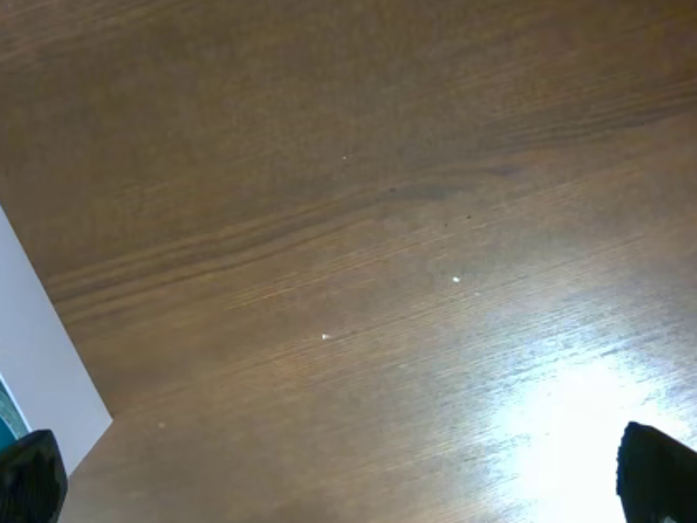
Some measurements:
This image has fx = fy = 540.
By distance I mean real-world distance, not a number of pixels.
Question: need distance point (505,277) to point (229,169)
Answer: About 8.2 inches

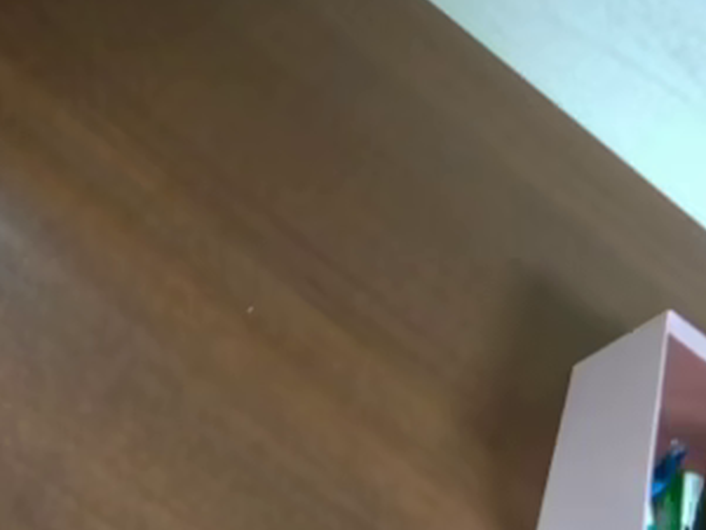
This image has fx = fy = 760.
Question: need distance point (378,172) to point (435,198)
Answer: About 2.0 inches

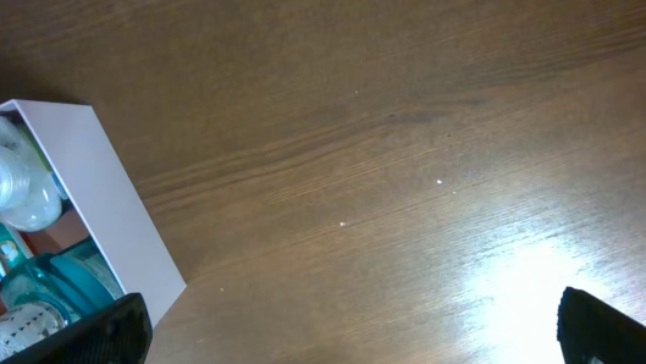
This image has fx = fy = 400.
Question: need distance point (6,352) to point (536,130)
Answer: About 16.8 inches

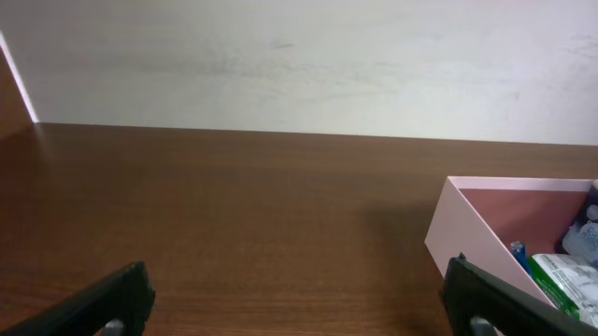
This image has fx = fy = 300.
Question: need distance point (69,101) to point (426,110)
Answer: About 28.0 inches

